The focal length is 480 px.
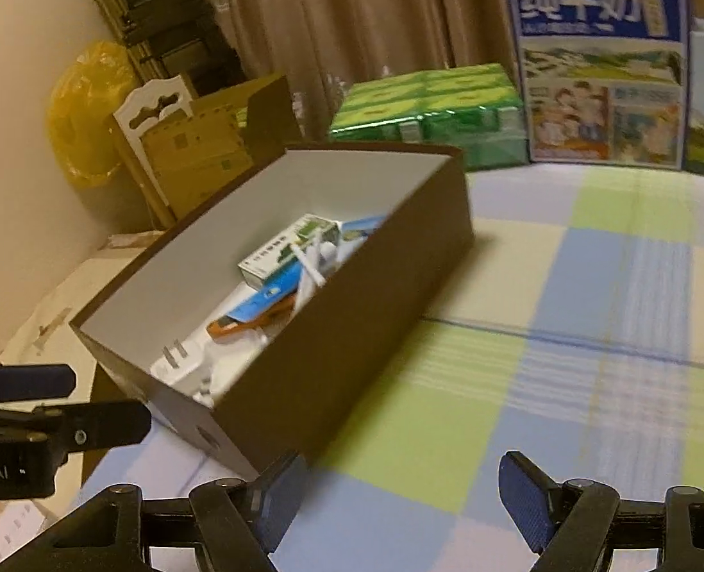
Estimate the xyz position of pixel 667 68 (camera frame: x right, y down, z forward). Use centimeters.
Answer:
(37.4, -28.5, 45.3)

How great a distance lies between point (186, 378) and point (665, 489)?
42.1 centimetres

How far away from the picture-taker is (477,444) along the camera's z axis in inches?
12.94

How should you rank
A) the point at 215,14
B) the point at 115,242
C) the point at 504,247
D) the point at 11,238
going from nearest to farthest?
1. the point at 504,247
2. the point at 11,238
3. the point at 115,242
4. the point at 215,14

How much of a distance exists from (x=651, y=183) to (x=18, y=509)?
1.072 metres

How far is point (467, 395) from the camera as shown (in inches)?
14.44

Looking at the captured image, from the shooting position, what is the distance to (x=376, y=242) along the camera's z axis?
0.367 meters

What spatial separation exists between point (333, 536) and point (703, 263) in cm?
43.5

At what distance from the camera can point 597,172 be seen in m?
0.572

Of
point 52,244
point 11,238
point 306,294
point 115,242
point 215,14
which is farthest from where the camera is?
point 215,14

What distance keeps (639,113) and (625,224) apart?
171 mm

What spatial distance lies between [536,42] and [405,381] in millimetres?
445

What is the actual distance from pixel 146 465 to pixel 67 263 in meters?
1.418

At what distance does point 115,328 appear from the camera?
1.469ft

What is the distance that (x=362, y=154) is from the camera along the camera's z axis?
0.532m

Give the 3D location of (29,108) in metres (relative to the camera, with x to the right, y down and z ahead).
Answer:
(-1.100, -0.631, 1.275)

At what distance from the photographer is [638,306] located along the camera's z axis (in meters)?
0.383

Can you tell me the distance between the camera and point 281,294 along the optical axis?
49.1 centimetres

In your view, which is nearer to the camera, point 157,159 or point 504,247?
point 504,247

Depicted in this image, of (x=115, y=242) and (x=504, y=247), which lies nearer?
(x=504, y=247)

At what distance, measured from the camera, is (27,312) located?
139.1 cm

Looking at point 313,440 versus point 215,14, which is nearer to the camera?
point 313,440

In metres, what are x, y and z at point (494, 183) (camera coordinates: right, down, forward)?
(0.186, -0.140, 0.609)
